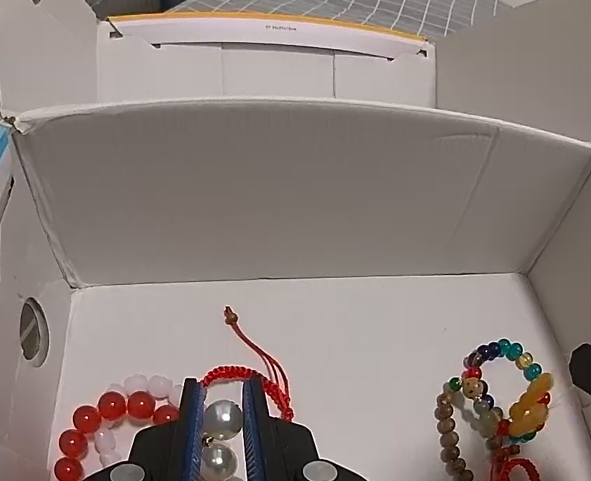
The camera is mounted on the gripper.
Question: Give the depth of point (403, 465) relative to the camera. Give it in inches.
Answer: ~8 inches

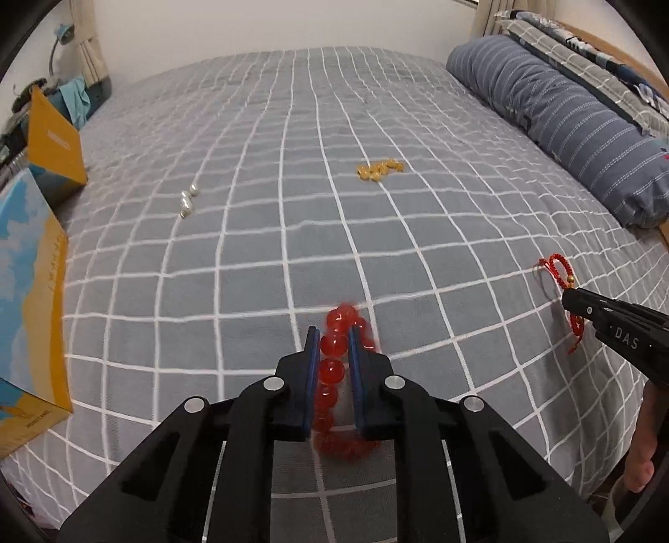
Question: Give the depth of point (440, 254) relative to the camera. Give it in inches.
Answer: ~7 inches

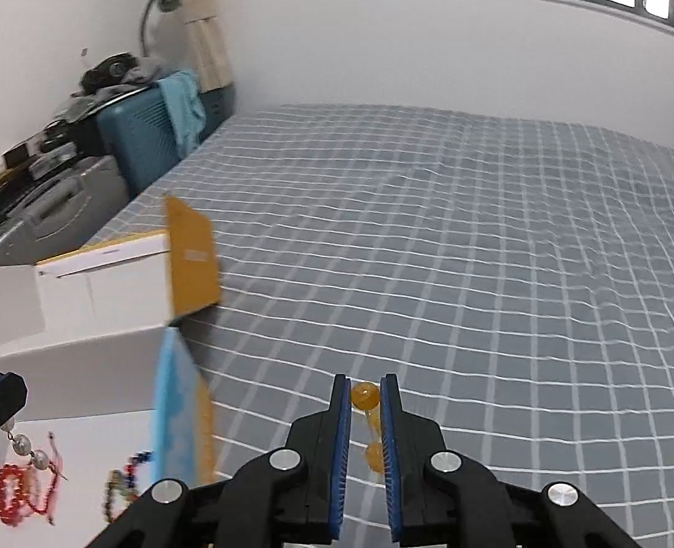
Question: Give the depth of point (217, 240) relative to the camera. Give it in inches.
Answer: ~27 inches

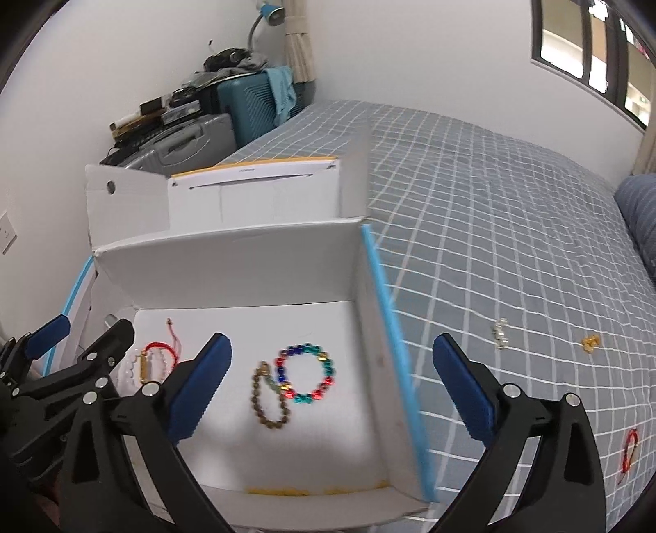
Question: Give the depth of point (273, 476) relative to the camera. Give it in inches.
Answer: ~7 inches

